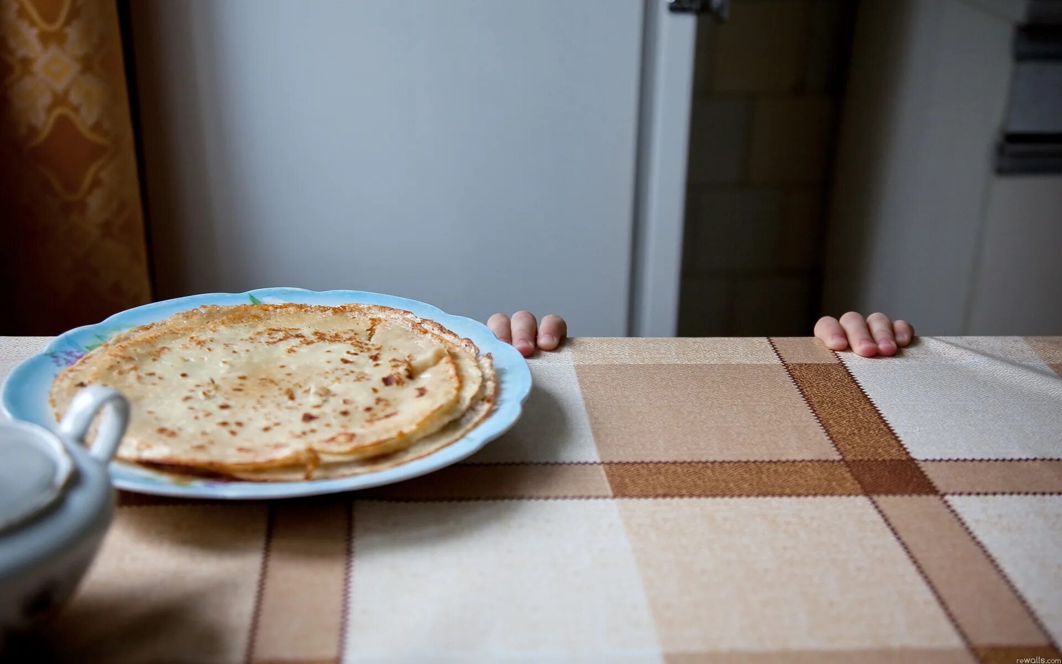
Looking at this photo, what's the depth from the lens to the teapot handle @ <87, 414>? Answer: ~55 centimeters
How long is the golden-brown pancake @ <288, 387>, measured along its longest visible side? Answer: ~22 centimeters
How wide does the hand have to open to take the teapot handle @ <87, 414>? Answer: ~3 centimeters
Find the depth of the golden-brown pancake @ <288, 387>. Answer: ~67 centimeters
